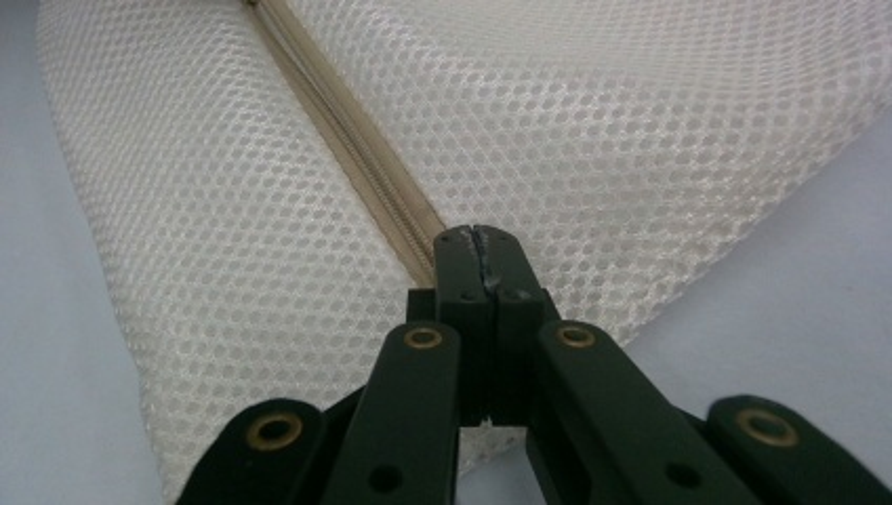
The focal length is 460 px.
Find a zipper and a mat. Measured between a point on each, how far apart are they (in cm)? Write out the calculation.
Zipper: pixel (348, 116), depth: about 14.0 cm
Mat: pixel (777, 285), depth: about 10.7 cm
Offset in the image plane: about 11.9 cm
Depth offset = 14.0 - 10.7 = 3.3 cm
Straight-line distance = sqrt(offset in the image plane^2 + depth offset^2) = sqrt(11.9^2 + 3.3^2) = 12.3 cm
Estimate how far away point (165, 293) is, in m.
0.11
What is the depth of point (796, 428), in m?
0.06
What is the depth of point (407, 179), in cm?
12.2
